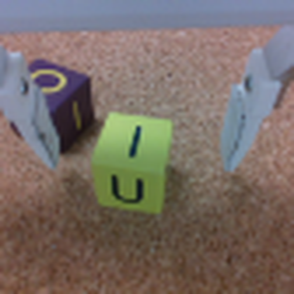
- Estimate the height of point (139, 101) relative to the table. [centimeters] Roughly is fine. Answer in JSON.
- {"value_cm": 0}
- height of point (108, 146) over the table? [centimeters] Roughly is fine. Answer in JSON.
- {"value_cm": 4}
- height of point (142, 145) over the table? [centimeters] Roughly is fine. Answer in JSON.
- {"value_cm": 3}
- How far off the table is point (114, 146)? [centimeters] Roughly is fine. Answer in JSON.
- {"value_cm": 4}
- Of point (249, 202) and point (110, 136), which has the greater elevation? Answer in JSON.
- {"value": "point (110, 136)"}
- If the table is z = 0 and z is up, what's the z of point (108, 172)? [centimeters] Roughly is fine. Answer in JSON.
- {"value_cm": 3}
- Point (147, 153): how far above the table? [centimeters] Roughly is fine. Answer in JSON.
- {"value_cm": 4}
